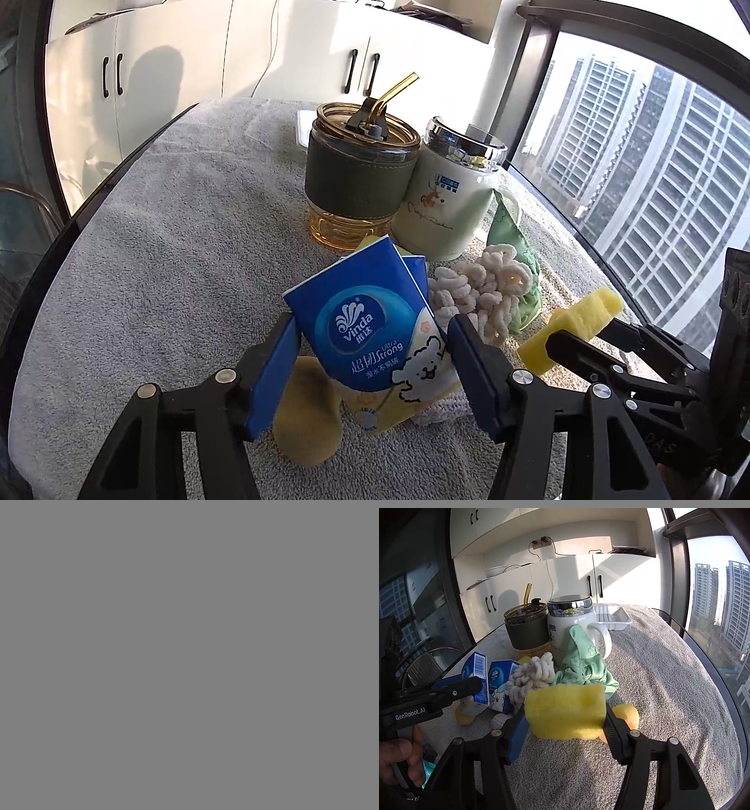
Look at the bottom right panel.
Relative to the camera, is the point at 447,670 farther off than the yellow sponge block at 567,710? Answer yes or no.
yes
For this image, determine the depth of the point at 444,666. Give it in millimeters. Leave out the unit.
1589
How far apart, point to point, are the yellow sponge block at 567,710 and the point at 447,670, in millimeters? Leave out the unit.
469
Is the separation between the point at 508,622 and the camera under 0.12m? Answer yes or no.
no
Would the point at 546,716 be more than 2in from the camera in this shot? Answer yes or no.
yes
